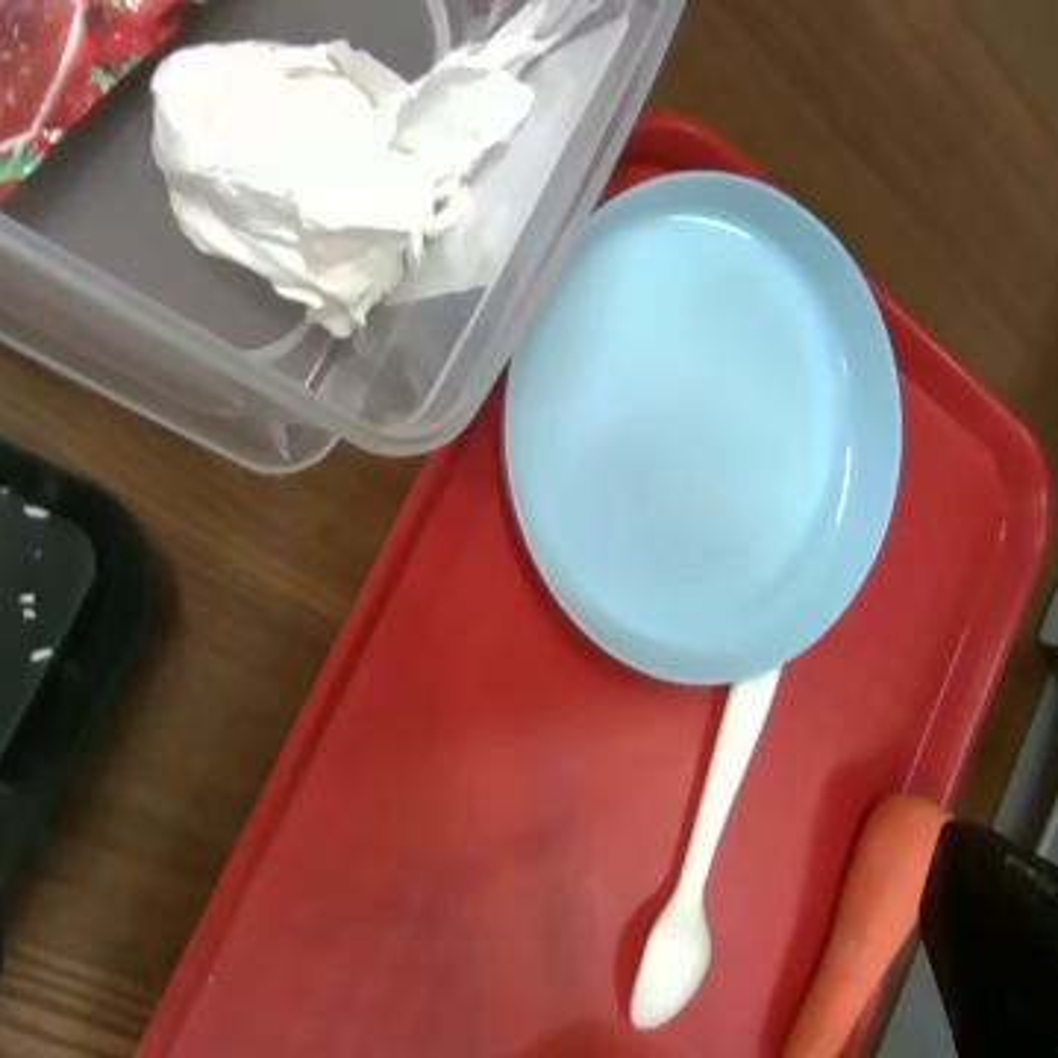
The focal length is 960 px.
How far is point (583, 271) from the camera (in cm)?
33.4
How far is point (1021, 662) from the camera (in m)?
0.465
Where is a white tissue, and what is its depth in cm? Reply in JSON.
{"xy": [321, 157], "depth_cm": 24.5}
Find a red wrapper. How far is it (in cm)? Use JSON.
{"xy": [51, 48], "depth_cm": 24.5}
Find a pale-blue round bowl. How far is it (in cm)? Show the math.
Location: (706, 427)
Endpoints: (597, 638), (822, 225)
Span in the image = sqrt((822 - 597)^2 + (638 - 225)^2) = 470 px
Real span ≈ 18.1 cm
Depth = focal length * real span / span in the image = 960 * 18.1 / 470 = 37.0 cm
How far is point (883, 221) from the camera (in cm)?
40.8
